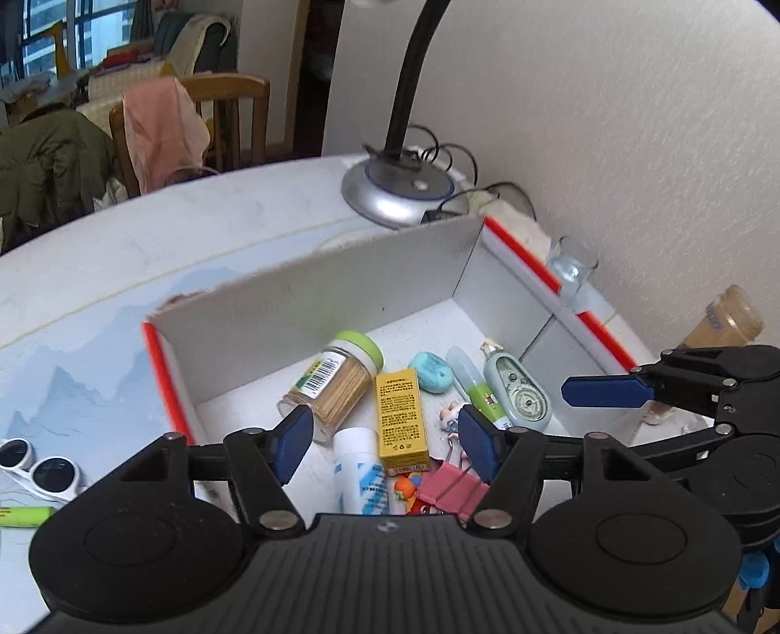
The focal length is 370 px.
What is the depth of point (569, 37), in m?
0.369
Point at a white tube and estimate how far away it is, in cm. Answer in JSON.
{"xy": [361, 481], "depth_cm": 21.5}
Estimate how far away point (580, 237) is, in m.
0.516
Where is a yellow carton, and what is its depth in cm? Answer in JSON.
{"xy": [402, 422], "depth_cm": 24.0}
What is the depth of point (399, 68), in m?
0.668
